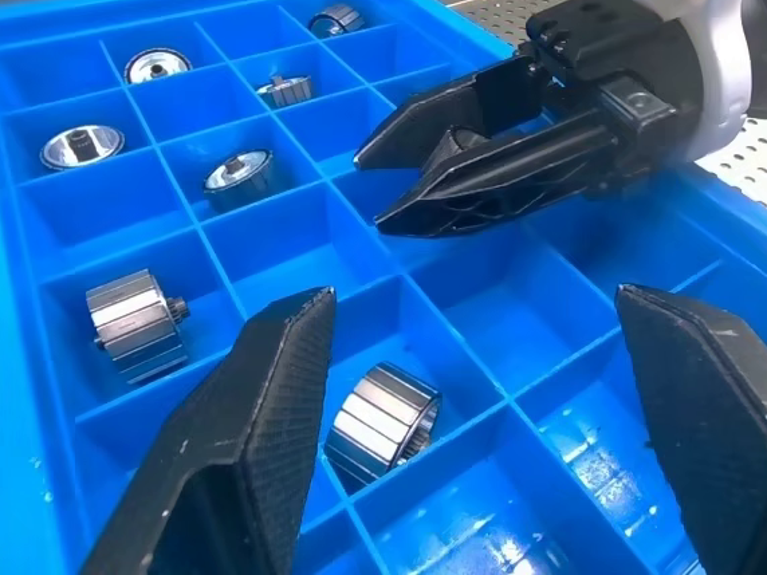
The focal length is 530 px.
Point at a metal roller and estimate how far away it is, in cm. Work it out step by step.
Pixel: (384, 421)
Edge pixels: (355, 477), (413, 376)
Size in the image = √((413 − 355)² + (477 − 376)²) = 116 px
Real size ≈ 3.7 cm
Depth = focal length × real size ÷ size in the image = 530 × 3.7 ÷ 116 = 16.9 cm
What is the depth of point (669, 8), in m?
0.165
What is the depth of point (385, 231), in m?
0.187
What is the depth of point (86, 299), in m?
0.182
